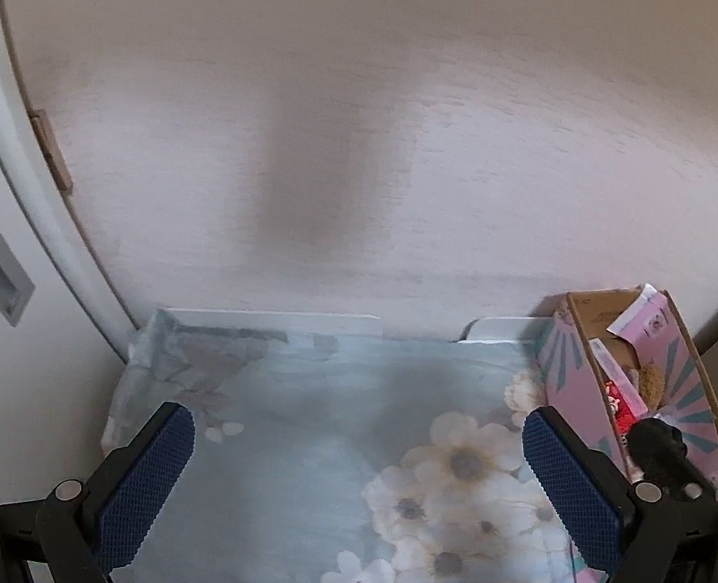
- Where along the depth axis is the point at (439, 436), counting from the camera?
a. 40.2 centimetres
b. 24.4 centimetres
- a
- how far is it the point at (380, 72) to the point at (270, 256)
a. 35.3 centimetres
b. 8.3 centimetres
c. 13.5 centimetres
d. 21.8 centimetres
- d
- Depth of the point at (380, 72) from the viewer?
a. 25.8 centimetres
b. 11.4 centimetres
c. 17.2 centimetres
d. 39.0 centimetres
- a
- Let me know the depth of the point at (61, 208).
a. 127.3 centimetres
b. 32.6 centimetres
c. 251.7 centimetres
d. 64.4 centimetres
- b
- Please tell me the depth of the point at (270, 256) as seen from the camera.
a. 182.7 centimetres
b. 18.8 centimetres
c. 40.2 centimetres
d. 85.7 centimetres
- c
